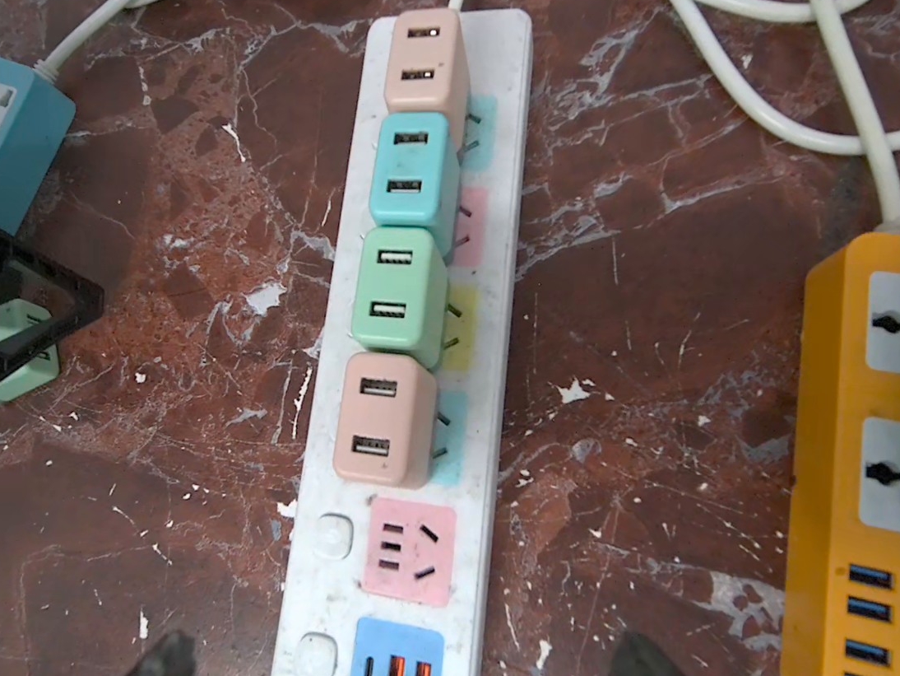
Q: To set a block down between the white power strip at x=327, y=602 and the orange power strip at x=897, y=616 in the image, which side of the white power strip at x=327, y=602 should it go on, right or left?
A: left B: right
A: B
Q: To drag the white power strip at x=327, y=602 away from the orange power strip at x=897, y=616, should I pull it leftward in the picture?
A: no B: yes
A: B
